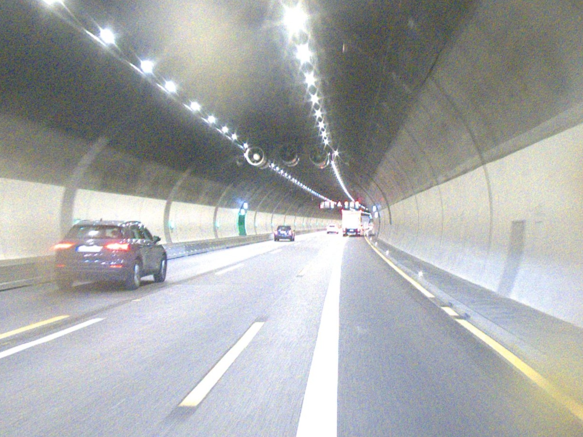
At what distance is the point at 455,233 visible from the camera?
1017 inches

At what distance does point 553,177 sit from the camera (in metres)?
13.8

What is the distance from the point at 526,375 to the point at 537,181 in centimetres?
760

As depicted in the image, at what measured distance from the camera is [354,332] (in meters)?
11.5

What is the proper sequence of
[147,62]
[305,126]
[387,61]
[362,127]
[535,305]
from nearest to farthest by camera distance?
[535,305], [387,61], [147,62], [362,127], [305,126]

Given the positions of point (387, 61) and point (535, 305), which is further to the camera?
point (387, 61)

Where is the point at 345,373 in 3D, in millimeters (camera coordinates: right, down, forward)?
(570, 1565, 8169)

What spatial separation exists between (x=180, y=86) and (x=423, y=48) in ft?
70.3

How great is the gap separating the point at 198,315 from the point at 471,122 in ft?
29.9

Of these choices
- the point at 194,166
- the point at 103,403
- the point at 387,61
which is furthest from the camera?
the point at 194,166

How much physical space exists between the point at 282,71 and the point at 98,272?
64.4ft

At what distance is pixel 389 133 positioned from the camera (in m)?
34.3

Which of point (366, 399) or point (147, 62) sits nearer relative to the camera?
point (366, 399)

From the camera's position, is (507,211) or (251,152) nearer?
(507,211)

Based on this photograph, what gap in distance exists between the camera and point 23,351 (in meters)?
9.65

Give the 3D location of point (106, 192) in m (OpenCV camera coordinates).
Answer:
(-9.84, -1.35, 42.46)

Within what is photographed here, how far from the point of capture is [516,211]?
663 inches

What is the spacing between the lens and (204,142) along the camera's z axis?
5297 cm

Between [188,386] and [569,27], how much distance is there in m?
6.97

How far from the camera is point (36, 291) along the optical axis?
1706cm

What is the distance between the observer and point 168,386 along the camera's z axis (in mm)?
7589

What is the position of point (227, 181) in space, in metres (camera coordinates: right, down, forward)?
(-6.00, -3.33, 73.57)

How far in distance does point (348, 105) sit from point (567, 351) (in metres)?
27.7
